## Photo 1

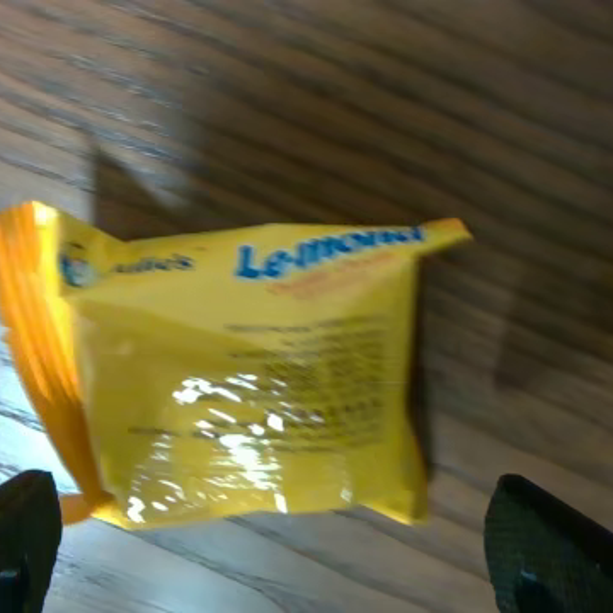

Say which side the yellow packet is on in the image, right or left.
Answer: left
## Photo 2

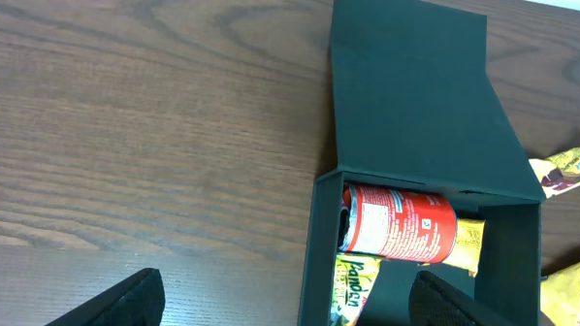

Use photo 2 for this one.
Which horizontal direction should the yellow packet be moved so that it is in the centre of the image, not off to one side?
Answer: left
